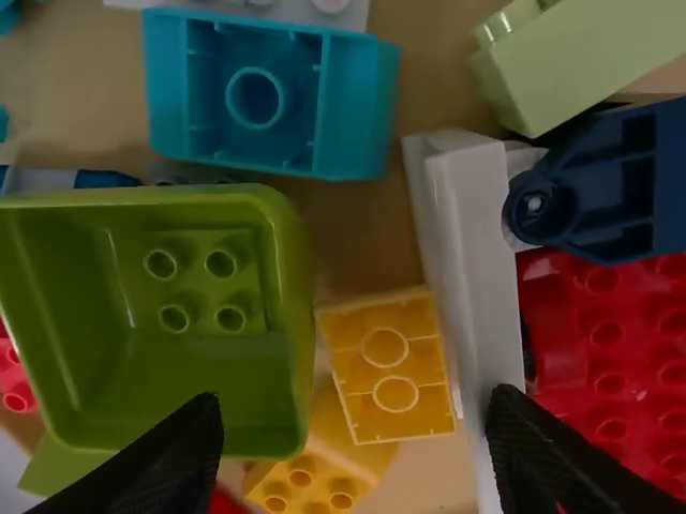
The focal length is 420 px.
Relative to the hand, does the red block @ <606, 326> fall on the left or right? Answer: Right
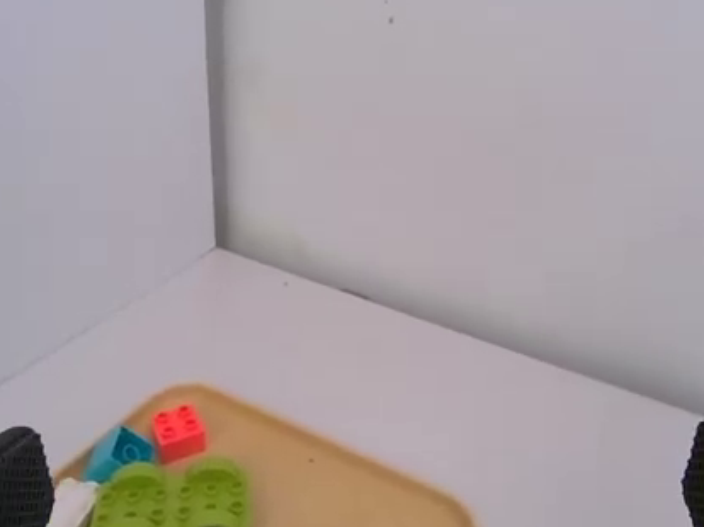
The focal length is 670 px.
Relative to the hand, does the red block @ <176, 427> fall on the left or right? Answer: Left
